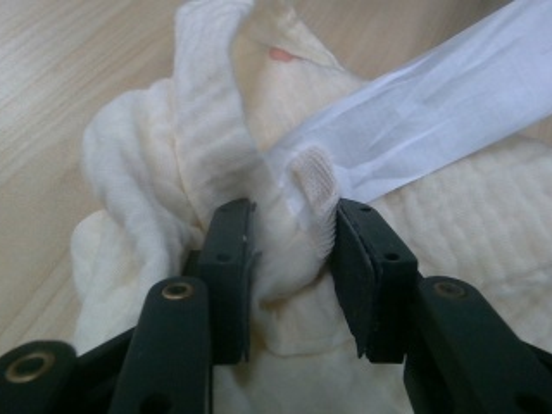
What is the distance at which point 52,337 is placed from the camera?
0.10m

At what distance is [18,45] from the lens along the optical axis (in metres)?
0.16

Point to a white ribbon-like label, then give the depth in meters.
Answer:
(451, 111), 0.144 meters

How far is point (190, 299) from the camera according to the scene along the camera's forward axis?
6.7cm

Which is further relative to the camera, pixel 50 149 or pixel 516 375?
pixel 50 149

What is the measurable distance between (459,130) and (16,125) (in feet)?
0.55

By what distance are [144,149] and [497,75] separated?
5.01 inches

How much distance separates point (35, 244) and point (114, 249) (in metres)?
0.04

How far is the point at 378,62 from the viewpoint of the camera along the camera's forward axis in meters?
0.17

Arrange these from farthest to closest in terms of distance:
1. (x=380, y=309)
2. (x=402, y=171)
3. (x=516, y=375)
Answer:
(x=402, y=171) → (x=380, y=309) → (x=516, y=375)

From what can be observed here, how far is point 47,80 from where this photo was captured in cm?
15.0

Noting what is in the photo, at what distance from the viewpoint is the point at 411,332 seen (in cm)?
7.5

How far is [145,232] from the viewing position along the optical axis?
9.2 centimetres

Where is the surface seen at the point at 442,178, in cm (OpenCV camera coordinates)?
(5.8, -1.0, 13.4)

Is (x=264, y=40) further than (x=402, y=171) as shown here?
Yes

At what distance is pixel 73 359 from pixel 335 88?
13.0 centimetres

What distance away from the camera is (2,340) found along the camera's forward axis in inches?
4.06

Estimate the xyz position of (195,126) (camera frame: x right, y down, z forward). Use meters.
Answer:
(-0.024, -0.024, 0.112)
